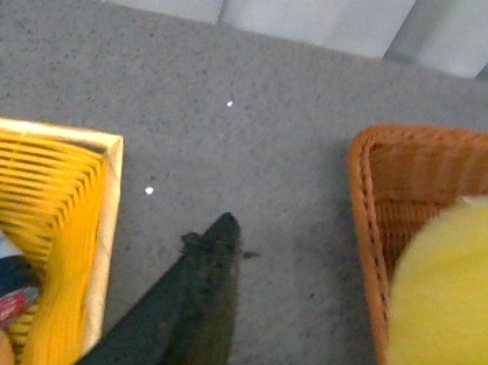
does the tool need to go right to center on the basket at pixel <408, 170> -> yes
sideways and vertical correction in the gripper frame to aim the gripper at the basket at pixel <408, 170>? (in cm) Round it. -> 6 centimetres right, 17 centimetres down
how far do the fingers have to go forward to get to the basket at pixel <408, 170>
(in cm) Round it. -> 28 centimetres
